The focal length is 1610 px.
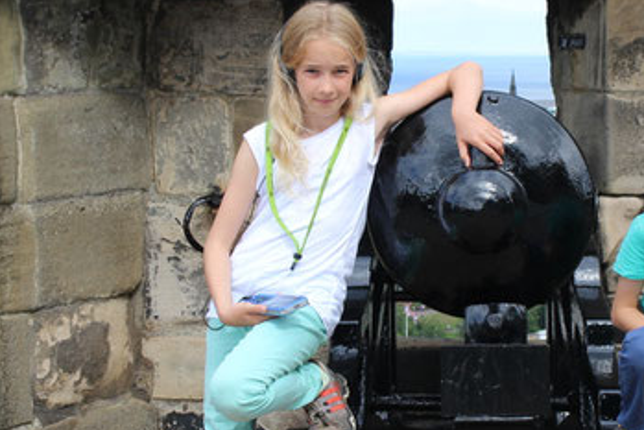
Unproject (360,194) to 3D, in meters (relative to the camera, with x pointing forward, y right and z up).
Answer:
(3.54, 0.09, 0.04)

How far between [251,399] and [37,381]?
1.78m

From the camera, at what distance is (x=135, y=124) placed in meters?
5.33

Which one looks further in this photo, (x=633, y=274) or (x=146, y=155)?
(x=146, y=155)

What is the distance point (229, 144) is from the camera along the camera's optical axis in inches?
208

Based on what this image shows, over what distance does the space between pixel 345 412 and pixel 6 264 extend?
1602 millimetres

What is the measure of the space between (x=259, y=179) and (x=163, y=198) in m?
1.86

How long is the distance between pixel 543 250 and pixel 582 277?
719 mm

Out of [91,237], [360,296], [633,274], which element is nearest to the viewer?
[633,274]

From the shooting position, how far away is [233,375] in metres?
3.34

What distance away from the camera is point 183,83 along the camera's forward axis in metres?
5.33

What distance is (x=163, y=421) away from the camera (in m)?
5.37

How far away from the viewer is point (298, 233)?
138 inches

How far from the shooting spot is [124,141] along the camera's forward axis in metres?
5.27

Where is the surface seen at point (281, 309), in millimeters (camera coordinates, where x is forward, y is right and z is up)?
(3429, -85, -199)

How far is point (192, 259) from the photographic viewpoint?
5.33m

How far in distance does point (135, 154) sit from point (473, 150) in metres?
2.16

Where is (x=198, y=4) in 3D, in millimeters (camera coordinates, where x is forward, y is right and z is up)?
(5287, -398, 683)

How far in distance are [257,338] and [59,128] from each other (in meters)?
1.79

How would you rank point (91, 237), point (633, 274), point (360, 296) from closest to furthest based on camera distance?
point (633, 274)
point (360, 296)
point (91, 237)

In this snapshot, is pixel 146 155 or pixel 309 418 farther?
pixel 146 155

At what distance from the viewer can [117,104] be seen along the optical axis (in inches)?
207

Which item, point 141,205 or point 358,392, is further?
point 141,205
